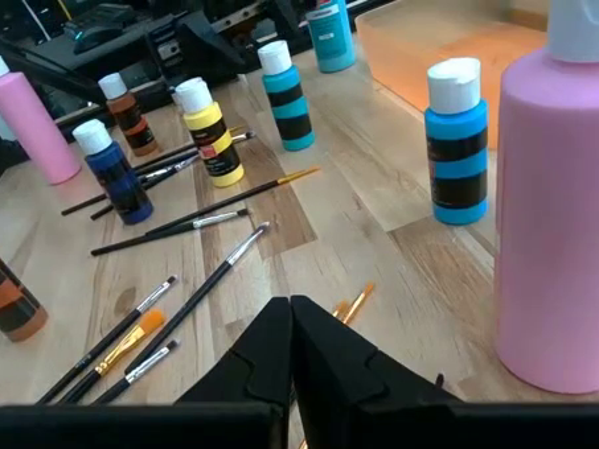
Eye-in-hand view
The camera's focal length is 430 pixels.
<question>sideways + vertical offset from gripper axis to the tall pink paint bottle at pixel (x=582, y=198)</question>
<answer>8.8 centimeters to the right and 2.2 centimeters up.</answer>
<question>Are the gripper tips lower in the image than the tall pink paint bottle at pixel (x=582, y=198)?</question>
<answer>Yes.</answer>
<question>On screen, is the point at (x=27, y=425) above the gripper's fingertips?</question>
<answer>No.</answer>
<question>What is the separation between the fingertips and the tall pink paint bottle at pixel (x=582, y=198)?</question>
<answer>9.5 centimeters.</answer>
